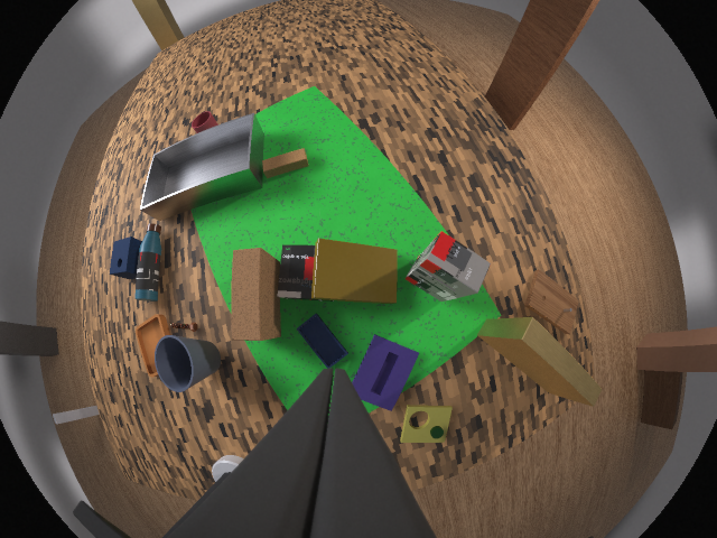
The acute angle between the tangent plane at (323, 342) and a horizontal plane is 0 deg.
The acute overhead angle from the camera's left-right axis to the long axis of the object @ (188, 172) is 10 deg.
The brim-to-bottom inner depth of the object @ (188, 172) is 2.1 inches.
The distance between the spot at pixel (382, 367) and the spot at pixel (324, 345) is 3.2 inches.
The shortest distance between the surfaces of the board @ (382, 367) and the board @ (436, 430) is 0.8 inches.
